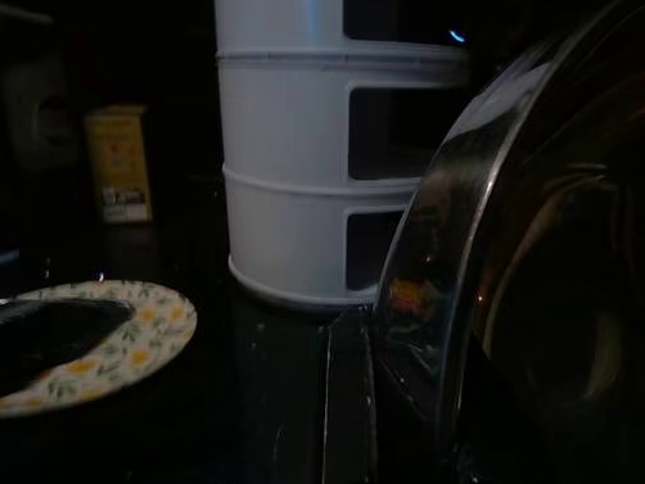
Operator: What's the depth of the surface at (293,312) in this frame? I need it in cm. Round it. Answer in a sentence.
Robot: The surface at (293,312) appears at a camera distance of 46 cm.
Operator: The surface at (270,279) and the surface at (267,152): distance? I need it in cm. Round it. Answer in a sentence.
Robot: The distance separating the surface at (270,279) and the surface at (267,152) is roughly 11 cm.
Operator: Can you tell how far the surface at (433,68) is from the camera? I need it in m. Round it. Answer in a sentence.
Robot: The surface at (433,68) lies at roughly 0.39 m from the camera.
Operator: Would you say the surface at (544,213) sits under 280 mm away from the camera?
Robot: yes
